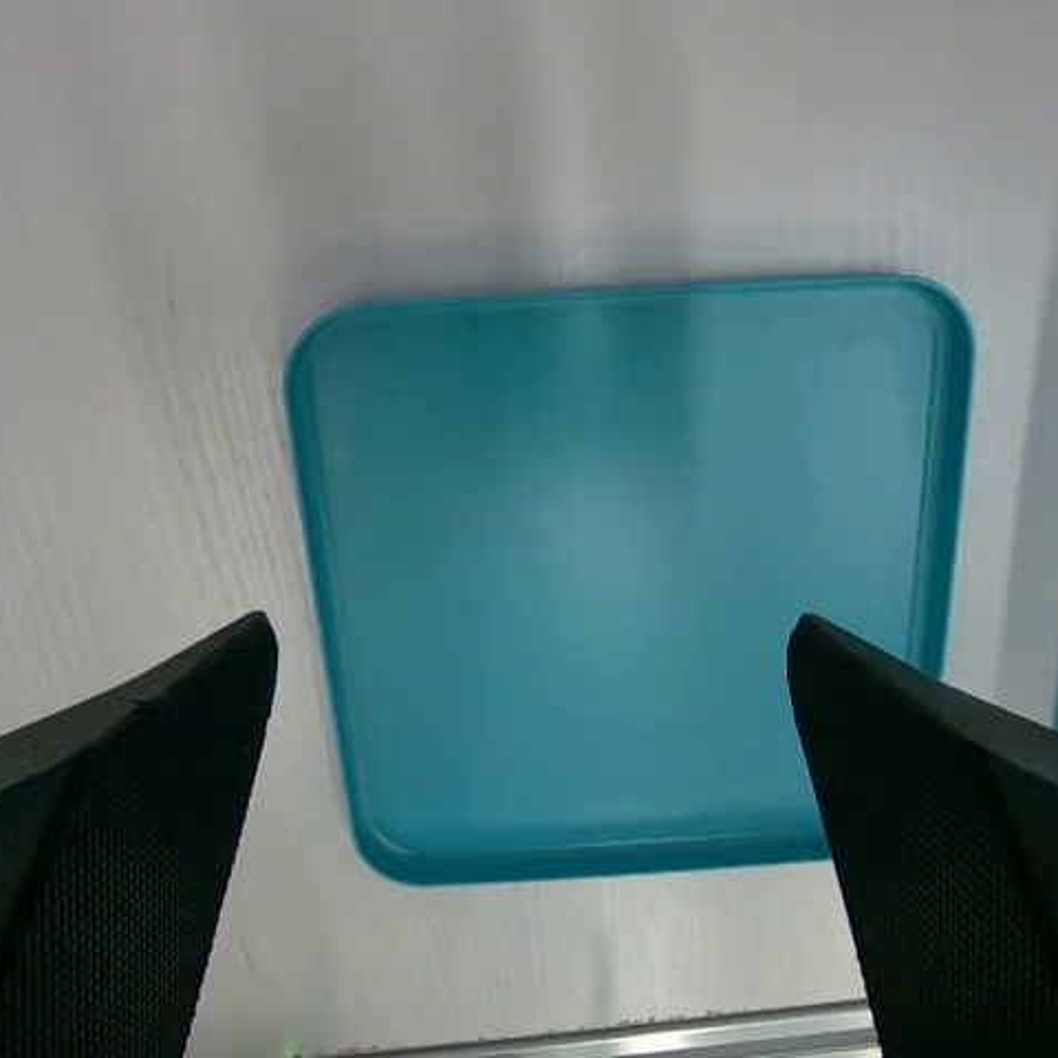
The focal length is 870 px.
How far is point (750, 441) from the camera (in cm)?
24.6
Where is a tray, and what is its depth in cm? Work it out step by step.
Pixel: (585, 501)
Endpoints: (317, 599), (950, 561)
Span in the image = sqrt((950 - 317)^2 + (599 - 561)^2) = 634 px
Actual span ≈ 19.1 cm
Distance = focal length * actual span / span in the image = 870 * 19.1 / 634 = 26.2 cm
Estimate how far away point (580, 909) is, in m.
0.300
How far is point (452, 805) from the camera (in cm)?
28.2
